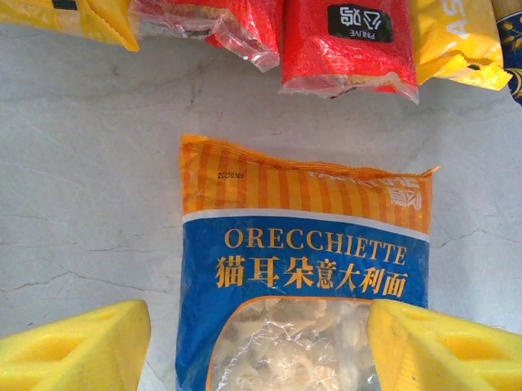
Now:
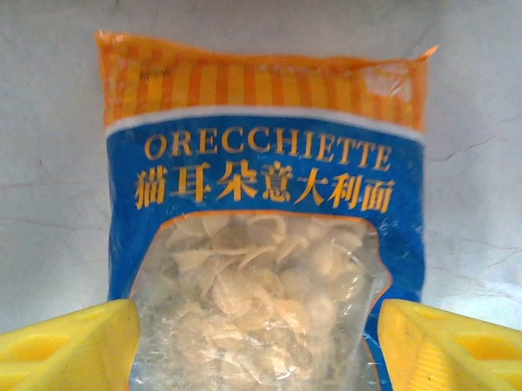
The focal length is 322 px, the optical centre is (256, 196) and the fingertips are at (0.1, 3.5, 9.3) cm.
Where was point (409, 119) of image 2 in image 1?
[420, 224]
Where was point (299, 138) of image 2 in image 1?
[343, 239]
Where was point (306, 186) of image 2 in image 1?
[344, 276]
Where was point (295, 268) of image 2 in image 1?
[330, 339]
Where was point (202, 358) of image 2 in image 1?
out of view
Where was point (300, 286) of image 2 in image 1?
[333, 355]
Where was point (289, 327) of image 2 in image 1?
[325, 388]
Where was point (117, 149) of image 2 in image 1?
[199, 234]
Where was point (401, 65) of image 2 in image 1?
[414, 179]
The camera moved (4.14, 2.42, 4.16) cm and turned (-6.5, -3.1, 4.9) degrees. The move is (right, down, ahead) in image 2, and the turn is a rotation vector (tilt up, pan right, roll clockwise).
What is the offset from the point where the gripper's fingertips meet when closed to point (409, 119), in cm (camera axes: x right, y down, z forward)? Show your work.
Same point in image 1: (420, 224)
Lens distortion: small
Corrected for the turn = (420, 224) rotated by (6.5, 3.1, -4.9) degrees = (443, 172)
Parallax in y = 172 − 119 = 53 px
Pixels from centre = 172 − 196 = -24 px
Depth = (focal length × move down − pixels from centre × move ahead) / parallax = (322 × 2.42 − (-24) × 4.16) / 53 = (779.24 − (-99.84)) / 53 = 879.08 / 53 = 16.6 cm
Right of the camera = (x − centre x) × depth / focal length = (409 − 256) × 16.6 / 322 = 7.9 cm
Down from the camera = (y − centre y) × depth / focal length = (119 − 196) × 16.6 / 322 = -4.0 cm
Offset = (right, down, depth) − fingertips = (7.9, -4.0, 16.6) − (0.1, 3.5, 9.3) = (7.8, -7.5, 7.3) cm
Between the fingers? no
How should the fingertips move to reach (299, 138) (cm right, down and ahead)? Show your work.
Same point in image 1: (343, 239)
Lens distortion: small
Corrected for the turn = (343, 239) rotated by (6.5, 3.1, -4.9) degrees = (363, 194)
Parallax in x = 363 − 299 = 64 px
Pixels from centre = 363 − 256 = 107 px
Depth = (focal length × move right − pixels from centre × move ahead) / parallax = (322 × 4.14 − 107 × 4.16) / 64 = (1333.08 − 445.12) / 64 = 887.96 / 64 = 13.9 cm
Right of the camera = (x − centre x) × depth / focal length = (299 − 256) × 13.9 / 322 = 1.9 cm
Down from the camera = (y − centre y) × depth / focal length = (138 − 196) × 13.9 / 322 = -2.5 cm
Offset = (right, down, depth) − fingertips = (1.9, -2.5, 13.9) − (0.1, 3.5, 9.3) = (1.8, -6.0, 4.6) cm
Between the fingers? no
